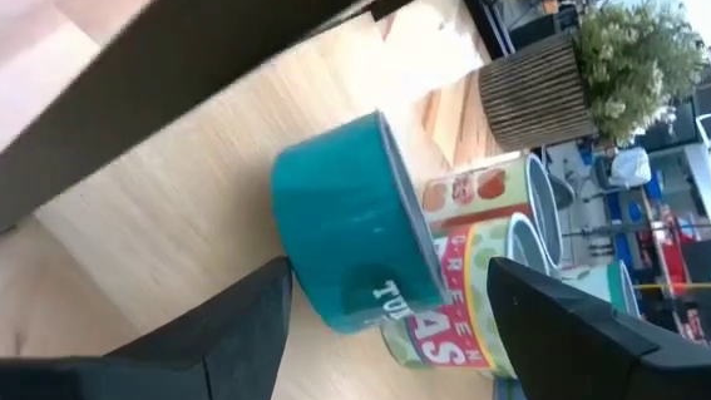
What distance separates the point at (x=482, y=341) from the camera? 0.152 metres
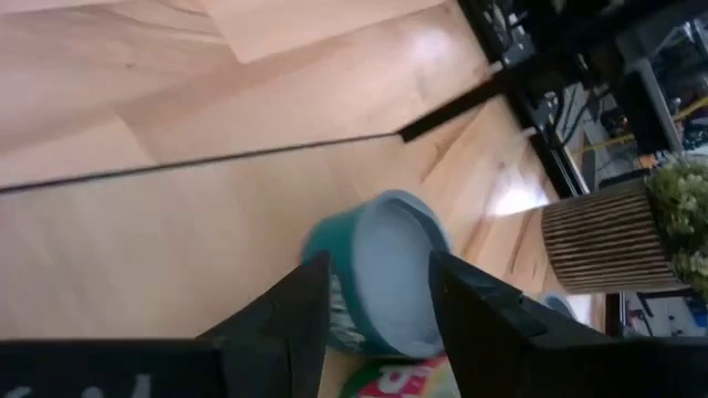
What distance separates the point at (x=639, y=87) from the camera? 0.733 metres
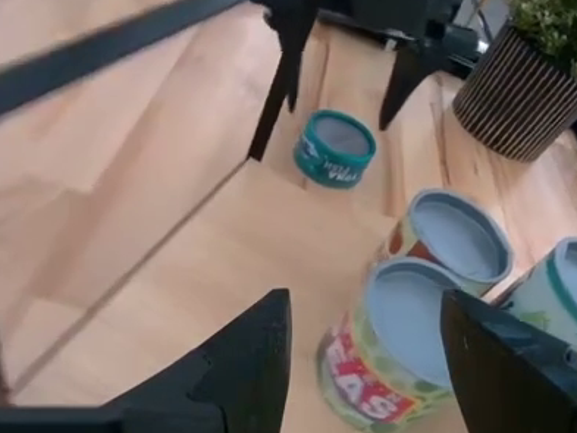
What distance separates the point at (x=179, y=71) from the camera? 0.430 metres
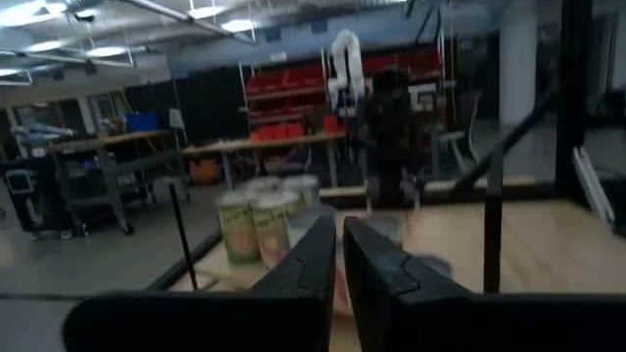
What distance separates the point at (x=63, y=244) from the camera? 3.334 metres
